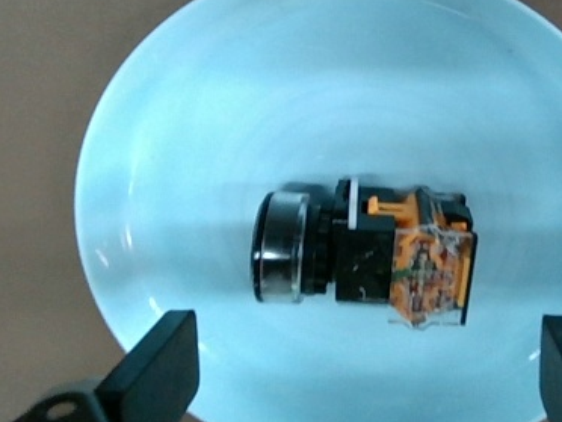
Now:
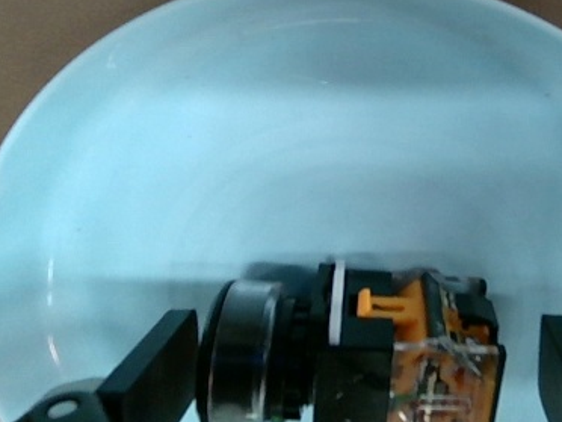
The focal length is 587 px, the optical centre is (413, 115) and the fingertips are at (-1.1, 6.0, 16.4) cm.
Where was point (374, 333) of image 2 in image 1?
[381, 224]
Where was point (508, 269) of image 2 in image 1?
[483, 189]
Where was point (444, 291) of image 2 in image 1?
[433, 201]
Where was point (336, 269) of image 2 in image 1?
[351, 183]
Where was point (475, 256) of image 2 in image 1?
[458, 177]
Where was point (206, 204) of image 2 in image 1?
[251, 137]
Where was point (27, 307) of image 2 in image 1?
[114, 215]
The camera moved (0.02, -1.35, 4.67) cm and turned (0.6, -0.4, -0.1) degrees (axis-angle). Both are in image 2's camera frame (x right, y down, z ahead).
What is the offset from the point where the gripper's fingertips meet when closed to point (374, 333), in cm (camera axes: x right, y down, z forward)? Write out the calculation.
Same point in image 1: (381, 224)
Lens distortion: small
Without the rotation = (381, 224) rotated by (-0.6, 0.4, 0.1) degrees = (385, 230)
Parallax in y = 230 - 333 = -103 px
Pixels from centre = 230 - 115 = 115 px
Depth = (focal length · move down - pixels from centre · move ahead) / parallax = (587 · (-1.35) - 115 · 4.67) / (-103) = (-792.45 - 537.05) / (-103) = -1329.5 / (-103) = 12.9 cm
Right of the camera = (x - centre x) · depth / focal length = (374 - 413) · 12.9 / 587 = -0.9 cm
Down from the camera = (y - centre y) · depth / focal length = (333 - 115) · 12.9 / 587 = 4.8 cm
From the fingertips = (right, down, depth) - fingertips = (-0.9, 4.8, 12.9) - (-1.1, 6.0, 16.4) = (0.2, -1.2, -3.5) cm
Between the fingers? maybe
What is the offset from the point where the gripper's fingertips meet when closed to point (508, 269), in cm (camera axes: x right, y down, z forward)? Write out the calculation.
Same point in image 1: (483, 189)
Lens distortion: small
Without the rotation = (483, 189) rotated by (-0.6, 0.4, 0.1) degrees = (487, 195)
Parallax in y = 195 - 269 = -74 px
Pixels from centre = 195 - 115 = 80 px
Depth = (focal length · move down - pixels from centre · move ahead) / parallax = (587 · (-1.35) - 80 · 4.67) / (-74) = (-792.45 - 373.6) / (-74) = -1166.05 / (-74) = 15.8 cm
Right of the camera = (x - centre x) · depth / focal length = (508 - 413) · 15.8 / 587 = 2.6 cm
Down from the camera = (y - centre y) · depth / focal length = (269 - 115) · 15.8 / 587 = 4.1 cm
From the fingertips = (right, down, depth) - fingertips = (2.6, 4.1, 15.8) - (-1.1, 6.0, 16.4) = (3.7, -1.9, -0.6) cm
Between the fingers? no
